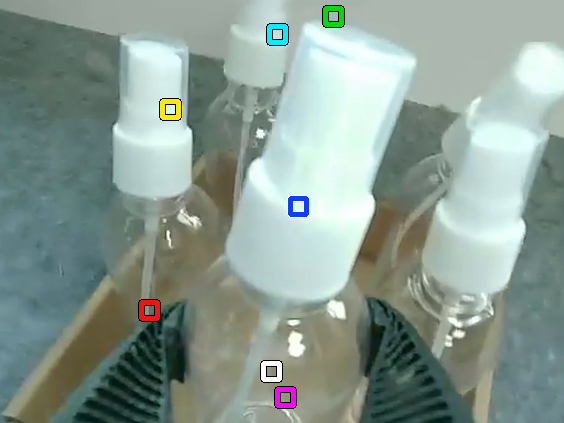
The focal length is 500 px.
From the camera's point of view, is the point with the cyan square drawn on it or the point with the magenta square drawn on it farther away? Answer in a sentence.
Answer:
Looking at the point with the magenta square drawn on it and the point with the cyan square drawn on it, the one further back is the point with the cyan square drawn on it.
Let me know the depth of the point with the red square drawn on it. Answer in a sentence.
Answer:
In camera coordinates, the point with the red square drawn on it has a depth of 7.0 inches.
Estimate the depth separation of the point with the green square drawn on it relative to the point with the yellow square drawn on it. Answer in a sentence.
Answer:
The point with the green square drawn on it sits deeper in the scene than the point with the yellow square drawn on it, by 8.1 inches.
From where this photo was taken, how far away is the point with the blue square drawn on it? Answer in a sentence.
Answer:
The point with the blue square drawn on it has a depth from the camera of 3.4 inches.
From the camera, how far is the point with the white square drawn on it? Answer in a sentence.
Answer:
The distance from the camera to the point with the white square drawn on it comes out to 4.0 inches.
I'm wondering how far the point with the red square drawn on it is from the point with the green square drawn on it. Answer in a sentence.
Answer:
A straight line from the point with the green square drawn on it to the point with the red square drawn on it would be 9.9 inches long.
